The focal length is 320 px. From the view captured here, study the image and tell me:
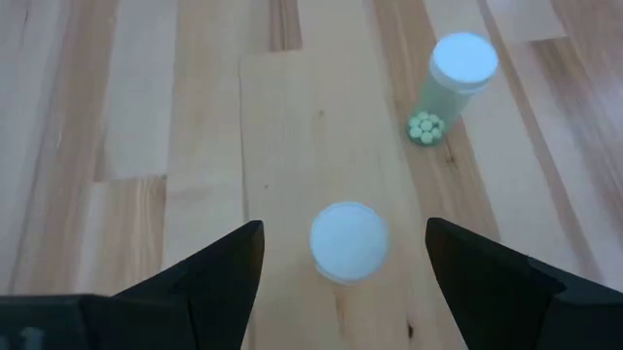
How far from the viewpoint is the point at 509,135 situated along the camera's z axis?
185mm

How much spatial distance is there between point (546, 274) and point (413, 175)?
11.6 cm

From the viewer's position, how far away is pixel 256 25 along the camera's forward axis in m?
0.22

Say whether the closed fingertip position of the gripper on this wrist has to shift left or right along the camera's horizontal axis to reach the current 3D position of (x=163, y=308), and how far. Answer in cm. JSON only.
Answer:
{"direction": "left", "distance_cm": 3.5}

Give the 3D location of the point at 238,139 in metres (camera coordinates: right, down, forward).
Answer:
(-0.046, -0.023, 0.189)

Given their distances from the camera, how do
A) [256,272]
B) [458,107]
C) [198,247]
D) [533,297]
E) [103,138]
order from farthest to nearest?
[103,138] > [198,247] > [458,107] > [256,272] > [533,297]

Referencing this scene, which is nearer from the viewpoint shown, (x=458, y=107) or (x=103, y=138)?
(x=458, y=107)

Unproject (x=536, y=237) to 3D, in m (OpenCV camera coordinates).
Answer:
(0.117, 0.031, 0.164)

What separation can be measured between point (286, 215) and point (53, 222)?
13.1 centimetres

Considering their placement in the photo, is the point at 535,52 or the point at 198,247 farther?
the point at 535,52

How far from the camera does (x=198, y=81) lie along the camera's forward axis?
20.6cm

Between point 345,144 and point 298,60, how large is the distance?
6.9 cm

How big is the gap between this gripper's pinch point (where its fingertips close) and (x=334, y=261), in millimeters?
11

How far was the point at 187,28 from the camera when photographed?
222 millimetres

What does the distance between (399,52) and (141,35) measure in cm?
18.0

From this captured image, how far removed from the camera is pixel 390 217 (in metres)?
0.17

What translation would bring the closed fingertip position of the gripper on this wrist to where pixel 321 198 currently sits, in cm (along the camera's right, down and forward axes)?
(-0.6, -0.8, 6.5)

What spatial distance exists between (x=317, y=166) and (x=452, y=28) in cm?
13.8

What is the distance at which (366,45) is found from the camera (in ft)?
0.70

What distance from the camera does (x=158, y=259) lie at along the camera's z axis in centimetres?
16.5

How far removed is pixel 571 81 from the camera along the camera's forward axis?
0.20 meters

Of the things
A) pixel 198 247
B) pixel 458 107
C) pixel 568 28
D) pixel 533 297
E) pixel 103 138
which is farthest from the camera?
pixel 568 28

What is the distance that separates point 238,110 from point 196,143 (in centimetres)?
3.3

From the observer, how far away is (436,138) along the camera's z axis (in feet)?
0.60

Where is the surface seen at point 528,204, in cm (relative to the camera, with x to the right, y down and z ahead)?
(11.6, 1.4, 17.0)

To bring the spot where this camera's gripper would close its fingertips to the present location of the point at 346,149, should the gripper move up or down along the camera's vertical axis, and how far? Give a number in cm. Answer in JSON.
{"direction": "up", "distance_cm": 3.6}

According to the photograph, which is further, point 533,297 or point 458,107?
point 458,107
